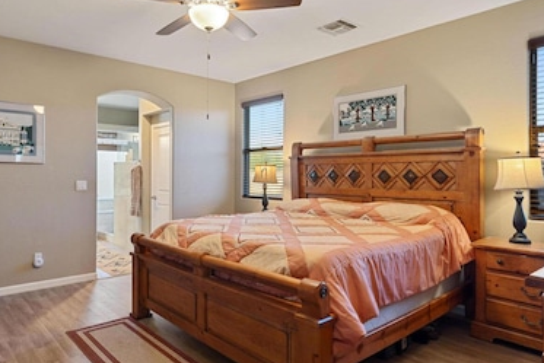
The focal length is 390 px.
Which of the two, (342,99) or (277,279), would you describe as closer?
(277,279)

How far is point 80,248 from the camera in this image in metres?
4.45

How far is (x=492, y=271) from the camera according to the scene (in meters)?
3.12

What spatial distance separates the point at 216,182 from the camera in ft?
19.2

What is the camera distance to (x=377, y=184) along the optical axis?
421cm

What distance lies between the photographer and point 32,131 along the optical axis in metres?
4.04

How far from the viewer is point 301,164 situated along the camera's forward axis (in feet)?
16.3

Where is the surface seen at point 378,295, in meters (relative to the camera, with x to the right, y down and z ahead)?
(0.60, 0.66, 2.31)

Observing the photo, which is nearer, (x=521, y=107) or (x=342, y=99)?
(x=521, y=107)

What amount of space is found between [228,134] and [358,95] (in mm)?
2240

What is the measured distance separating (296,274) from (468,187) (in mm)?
2175

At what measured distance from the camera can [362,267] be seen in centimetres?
223

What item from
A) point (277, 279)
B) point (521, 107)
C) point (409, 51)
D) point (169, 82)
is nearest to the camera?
point (277, 279)

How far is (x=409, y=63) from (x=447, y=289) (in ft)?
7.49

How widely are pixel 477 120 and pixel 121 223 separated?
5905mm

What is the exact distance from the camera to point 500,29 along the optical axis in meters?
3.52

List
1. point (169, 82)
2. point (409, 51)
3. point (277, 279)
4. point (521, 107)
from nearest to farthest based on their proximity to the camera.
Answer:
point (277, 279), point (521, 107), point (409, 51), point (169, 82)

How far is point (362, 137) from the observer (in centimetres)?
452

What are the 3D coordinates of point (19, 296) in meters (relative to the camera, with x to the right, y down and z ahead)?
(-2.63, 1.19, 3.86)

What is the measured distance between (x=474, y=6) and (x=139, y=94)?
12.4 feet

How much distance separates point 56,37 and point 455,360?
459 centimetres

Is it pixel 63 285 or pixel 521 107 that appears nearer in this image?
pixel 521 107

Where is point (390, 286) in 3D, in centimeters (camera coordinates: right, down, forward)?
(69, 63, 239)
